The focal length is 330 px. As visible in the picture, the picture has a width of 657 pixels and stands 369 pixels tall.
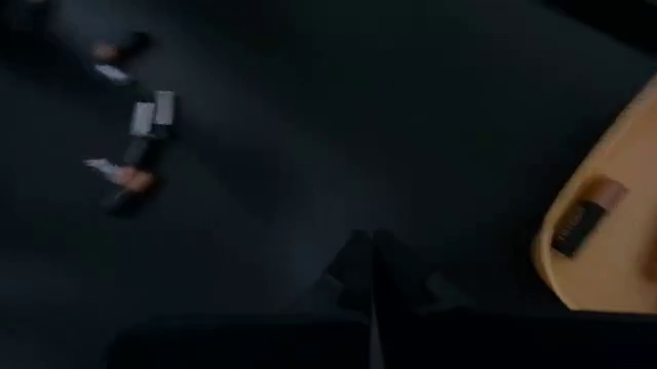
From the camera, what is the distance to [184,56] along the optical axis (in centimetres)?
30.5

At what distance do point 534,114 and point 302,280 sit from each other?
187 millimetres

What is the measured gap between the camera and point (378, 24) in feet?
0.835

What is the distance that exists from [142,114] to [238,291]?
182mm

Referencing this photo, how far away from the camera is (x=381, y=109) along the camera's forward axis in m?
0.240

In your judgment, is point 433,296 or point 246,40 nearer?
point 433,296

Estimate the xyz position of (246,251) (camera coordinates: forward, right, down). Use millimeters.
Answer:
(249, -63, 49)

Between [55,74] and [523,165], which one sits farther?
[55,74]

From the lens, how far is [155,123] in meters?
0.295

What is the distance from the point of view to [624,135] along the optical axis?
171 mm

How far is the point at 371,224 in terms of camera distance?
0.742 feet

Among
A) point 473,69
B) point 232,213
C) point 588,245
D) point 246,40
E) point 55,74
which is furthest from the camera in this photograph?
point 55,74

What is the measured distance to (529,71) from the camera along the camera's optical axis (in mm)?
216

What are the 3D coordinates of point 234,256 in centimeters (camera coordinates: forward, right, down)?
(25.1, -7.3, 5.3)

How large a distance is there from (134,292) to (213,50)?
217 millimetres

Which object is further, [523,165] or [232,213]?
[232,213]

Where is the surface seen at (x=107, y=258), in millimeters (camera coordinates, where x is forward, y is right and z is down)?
(286, -194, 63)

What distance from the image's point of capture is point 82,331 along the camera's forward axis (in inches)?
10.97

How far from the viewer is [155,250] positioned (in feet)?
0.895

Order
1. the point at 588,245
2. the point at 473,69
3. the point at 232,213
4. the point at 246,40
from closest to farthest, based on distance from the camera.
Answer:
the point at 588,245 < the point at 473,69 < the point at 232,213 < the point at 246,40

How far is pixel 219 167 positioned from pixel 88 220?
5.54 inches

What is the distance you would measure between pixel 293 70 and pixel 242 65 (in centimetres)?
4.8

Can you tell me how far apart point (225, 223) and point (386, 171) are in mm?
130
